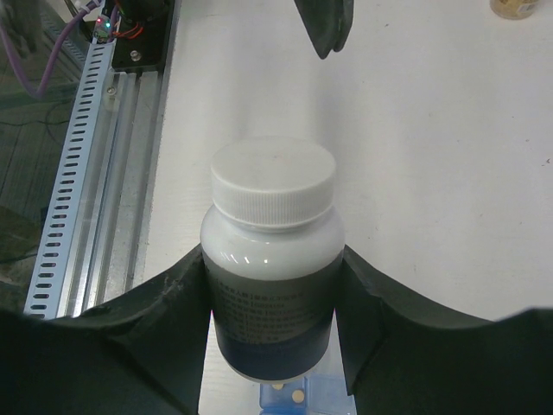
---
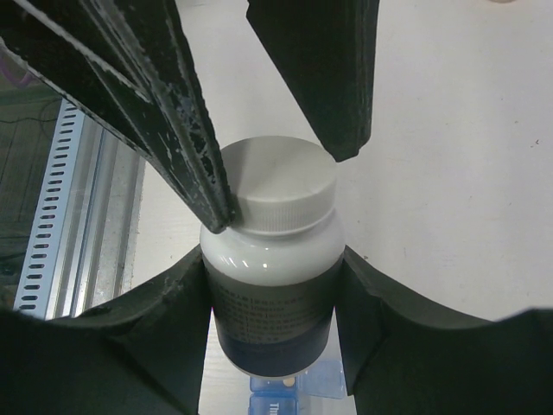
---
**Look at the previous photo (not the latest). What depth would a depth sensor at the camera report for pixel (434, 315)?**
about 2.8 inches

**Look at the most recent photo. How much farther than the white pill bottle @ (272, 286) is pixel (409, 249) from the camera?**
about 8.3 inches

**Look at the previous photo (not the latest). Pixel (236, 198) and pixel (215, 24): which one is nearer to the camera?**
pixel (236, 198)

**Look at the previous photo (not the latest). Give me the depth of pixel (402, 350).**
about 2.6 inches

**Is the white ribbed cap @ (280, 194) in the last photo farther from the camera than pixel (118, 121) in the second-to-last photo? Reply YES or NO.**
NO

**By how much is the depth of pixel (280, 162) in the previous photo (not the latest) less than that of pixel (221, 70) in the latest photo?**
11.9 inches

